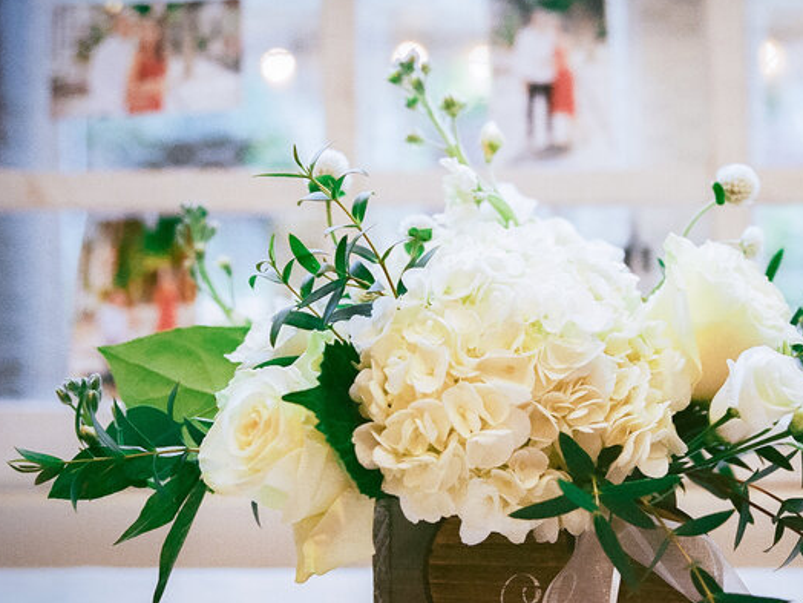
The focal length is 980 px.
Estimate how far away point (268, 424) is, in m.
0.378
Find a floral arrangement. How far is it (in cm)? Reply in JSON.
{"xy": [524, 401], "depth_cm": 36.4}
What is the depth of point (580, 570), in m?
0.391
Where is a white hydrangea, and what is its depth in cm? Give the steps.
Pixel: (512, 373)
Edge pixels: (368, 465), (635, 287)
Size in the image = √((635 - 368)² + (465 - 287)²) = 321 px
True size ≈ 12.2 cm
Distance = focal length × true size / size in the image = 980 × 12.2 / 321 = 37.2 cm
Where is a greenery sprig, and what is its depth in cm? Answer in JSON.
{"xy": [789, 519], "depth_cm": 39.4}
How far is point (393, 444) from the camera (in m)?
0.367
